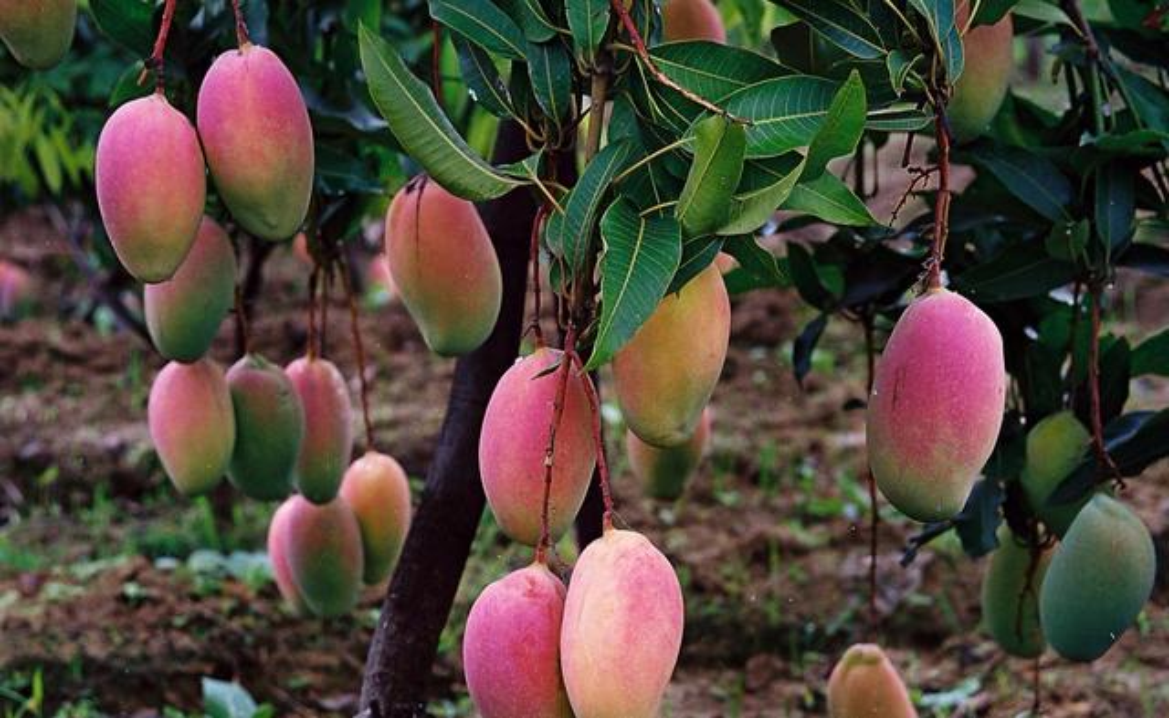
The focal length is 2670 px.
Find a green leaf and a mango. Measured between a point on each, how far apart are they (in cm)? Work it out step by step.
Green leaf: pixel (426, 125), depth: about 153.0 cm
Mango: pixel (936, 404), depth: about 152.7 cm
Difference in the image plane: about 33.2 cm
Depth difference = 153.0 - 152.7 = 0.3 cm
Straight-line distance = sqrt(difference in the image plane^2 + depth difference^2) = sqrt(33.2^2 + 0.3^2) = 33.2 cm
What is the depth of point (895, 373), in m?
1.54
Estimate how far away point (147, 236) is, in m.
1.60
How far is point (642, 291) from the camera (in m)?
1.46
